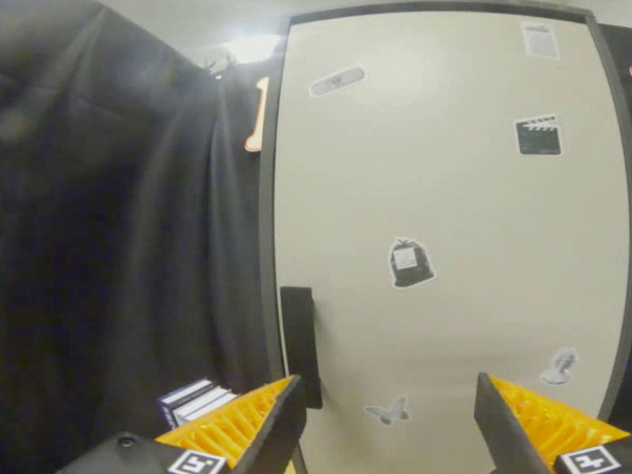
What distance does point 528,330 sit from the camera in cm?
25.3

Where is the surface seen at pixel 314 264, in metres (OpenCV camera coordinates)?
(-0.002, 0.030, 0.324)

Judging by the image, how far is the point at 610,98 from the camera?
8.41 inches

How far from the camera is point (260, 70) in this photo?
108.2 centimetres

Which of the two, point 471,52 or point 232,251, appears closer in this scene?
point 471,52

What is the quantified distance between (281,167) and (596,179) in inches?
11.91

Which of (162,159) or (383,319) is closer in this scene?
(383,319)

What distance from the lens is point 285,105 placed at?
339 mm

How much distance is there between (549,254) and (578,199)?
0.208 feet

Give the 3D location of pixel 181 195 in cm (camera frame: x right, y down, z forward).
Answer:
(-41.5, -14.2, 98.9)

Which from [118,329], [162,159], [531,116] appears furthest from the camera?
[162,159]

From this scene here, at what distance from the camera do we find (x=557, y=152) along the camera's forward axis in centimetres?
24.1

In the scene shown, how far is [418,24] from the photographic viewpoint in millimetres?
287

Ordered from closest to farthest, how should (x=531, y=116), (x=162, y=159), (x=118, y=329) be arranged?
(x=531, y=116) < (x=118, y=329) < (x=162, y=159)

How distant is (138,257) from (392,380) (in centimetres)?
77.3

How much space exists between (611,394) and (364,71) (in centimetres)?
45.8

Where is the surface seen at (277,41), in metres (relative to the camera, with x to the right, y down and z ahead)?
(-0.063, -0.267, 0.351)

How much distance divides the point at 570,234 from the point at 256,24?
1.834 metres

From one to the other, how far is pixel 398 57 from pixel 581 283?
30.7 cm

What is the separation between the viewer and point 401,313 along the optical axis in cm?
29.7

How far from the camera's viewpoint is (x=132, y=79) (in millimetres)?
766

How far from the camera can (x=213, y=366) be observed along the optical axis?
39.65 inches

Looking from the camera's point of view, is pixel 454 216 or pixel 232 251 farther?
pixel 232 251
